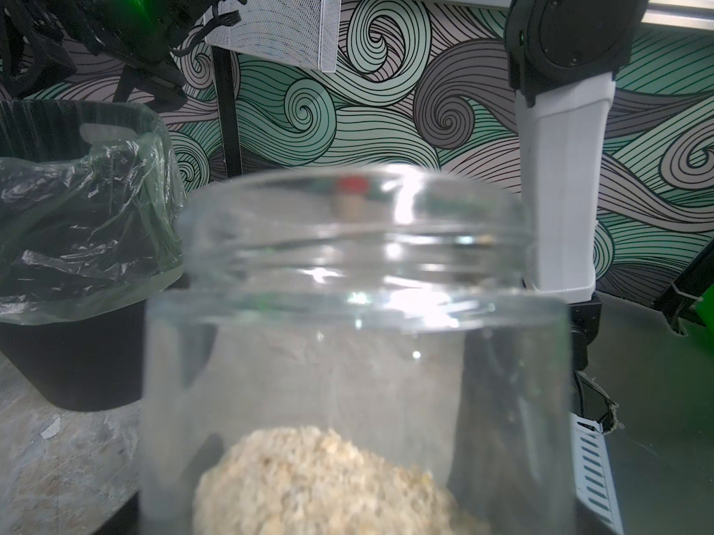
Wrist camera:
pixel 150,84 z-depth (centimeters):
29.0
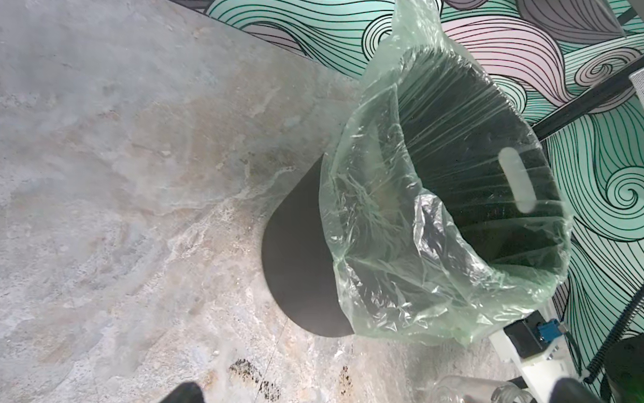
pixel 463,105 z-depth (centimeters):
32.9
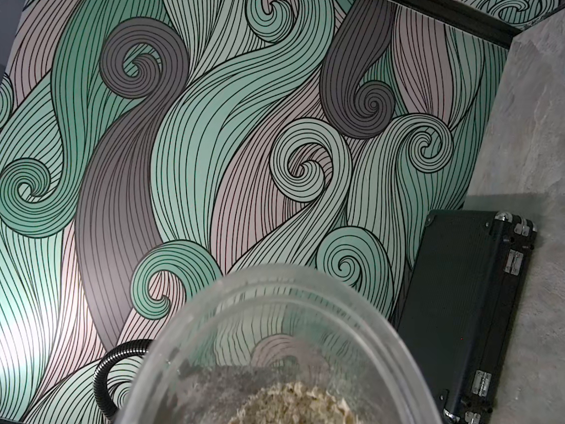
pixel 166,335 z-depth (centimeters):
8.4
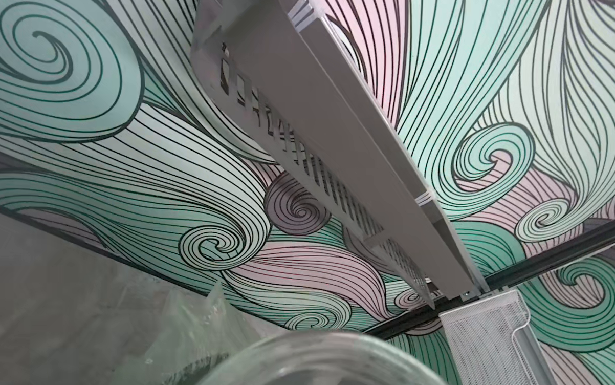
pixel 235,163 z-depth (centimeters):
44.5
